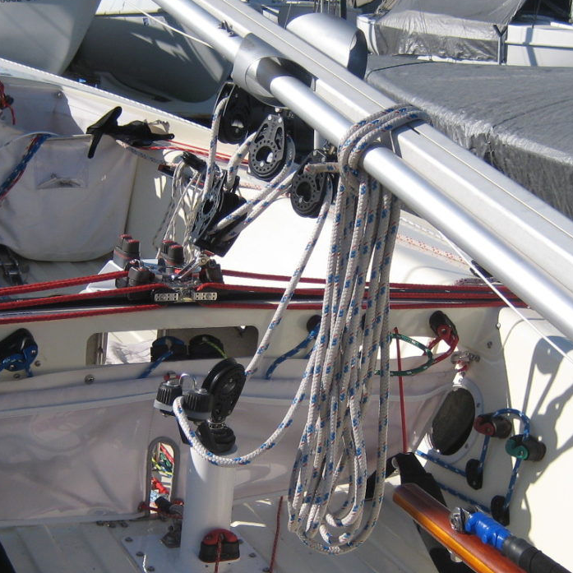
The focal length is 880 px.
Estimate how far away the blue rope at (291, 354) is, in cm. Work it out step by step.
Edge pixels: (263, 377), (318, 331)
True size ≈ 18.2 cm
Size in pixels = √((318 − 263)² + (377 − 331)²) = 72 px
Depth = focal length × true size ÷ size in pixels = 880 × 18.2 ÷ 72 = 222.4 cm
